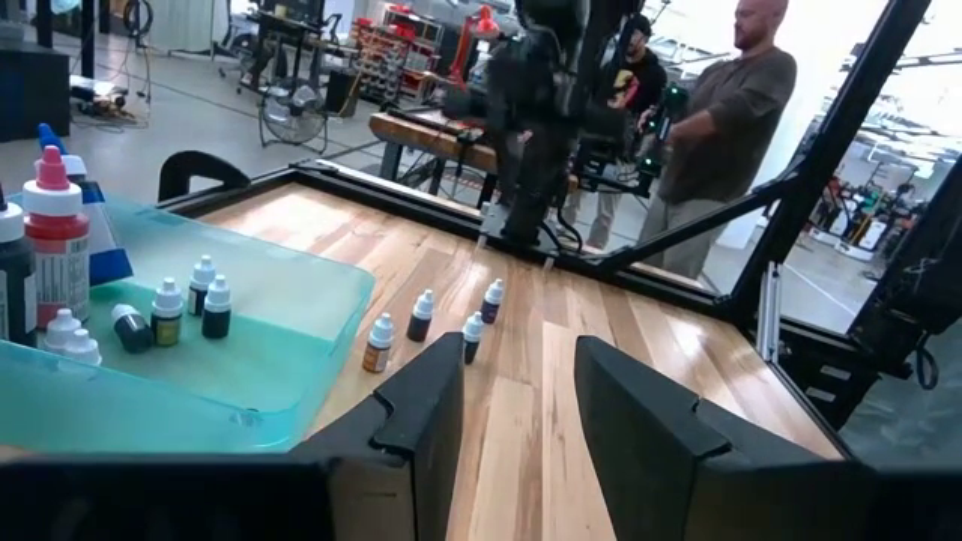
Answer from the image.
the dark food coloring bottle at (418, 323) side-to-side offset	Left: 2.8 in
